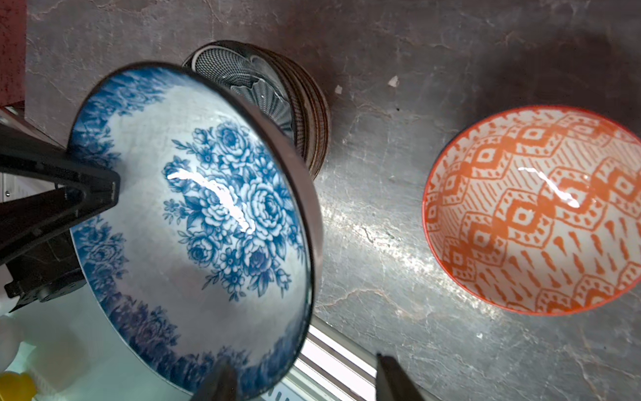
Of the pair the point at (135, 228) and the point at (402, 122), the one farther out is the point at (402, 122).
From the camera's viewpoint, the closer of the point at (337, 375) and the point at (187, 359) is the point at (187, 359).
The z-distance from the camera to the point at (208, 83) is 9.9 centimetres.
